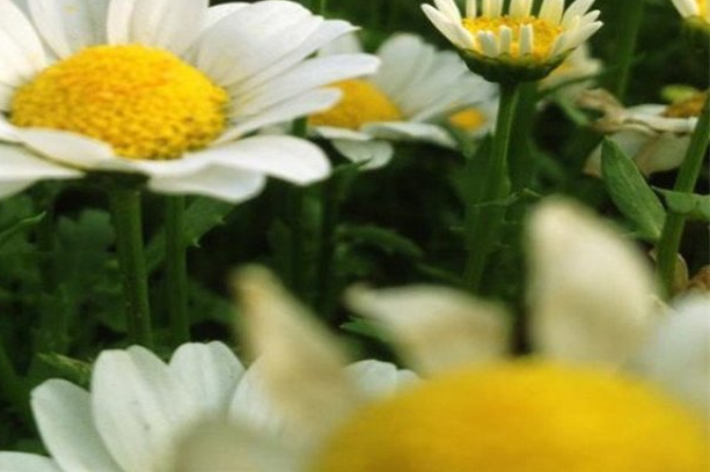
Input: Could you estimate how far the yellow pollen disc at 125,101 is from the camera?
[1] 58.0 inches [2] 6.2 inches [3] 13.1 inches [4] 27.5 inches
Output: 2
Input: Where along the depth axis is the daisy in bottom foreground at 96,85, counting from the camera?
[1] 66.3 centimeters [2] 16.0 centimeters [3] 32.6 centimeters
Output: 2
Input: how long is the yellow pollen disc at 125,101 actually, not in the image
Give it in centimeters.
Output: 1.6 centimeters
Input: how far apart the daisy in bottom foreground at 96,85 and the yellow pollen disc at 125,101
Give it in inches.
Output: 0.1 inches
